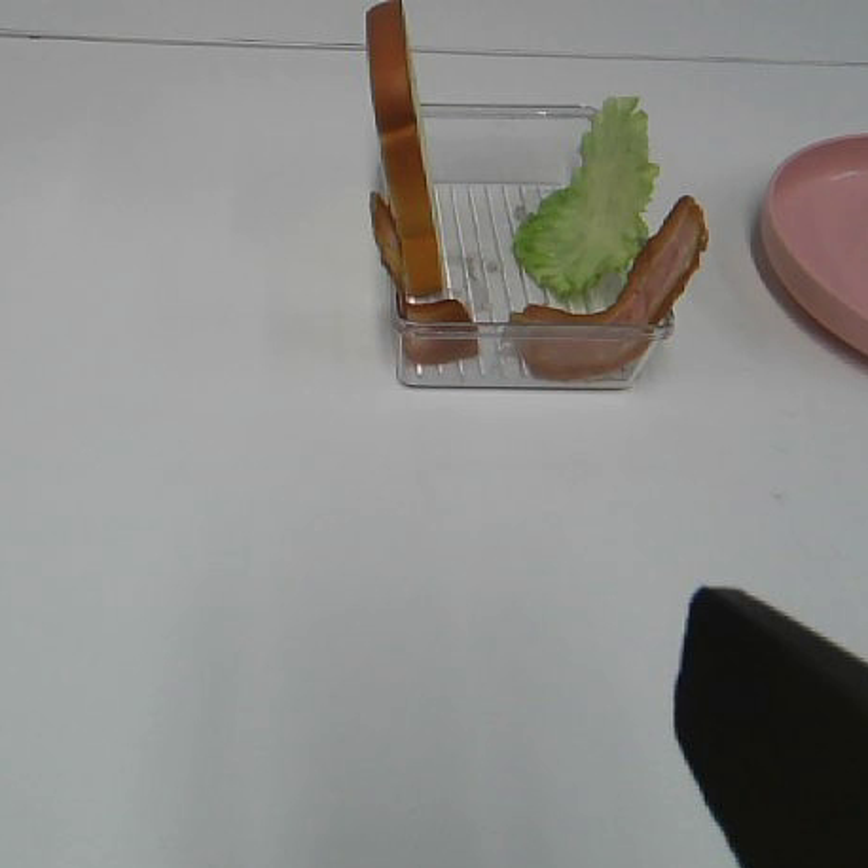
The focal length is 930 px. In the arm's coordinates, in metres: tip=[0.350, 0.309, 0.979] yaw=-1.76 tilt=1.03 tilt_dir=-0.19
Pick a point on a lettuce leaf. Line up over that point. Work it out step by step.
Lettuce leaf: at (586, 232)
Where the gripper would land: below the picture
Gap right in the picture: about 0.161 m
Gap up in the picture: about 0.351 m
Picture right, in the arm's axes = (cos(yaw), sin(yaw)) = (cos(-1.76), sin(-1.76)) = (-0.188, -0.982)
Picture up, in the arm's axes = (-sin(yaw), cos(yaw)) = (0.982, -0.188)
Move = gap right * picture right + gap up * picture up = 0.161 * (-0.188, -0.982) + 0.351 * (0.982, -0.188) = (0.314, -0.224) m
New position = tip + move = (0.350, 0.309) + (0.314, -0.224) = (0.664, 0.085) m
Distance to move = sqrt(0.314^2 + (-0.224)^2) = 0.386 m
Already lined up (within 0.02 m)? 0.386 >= 0.02, so no
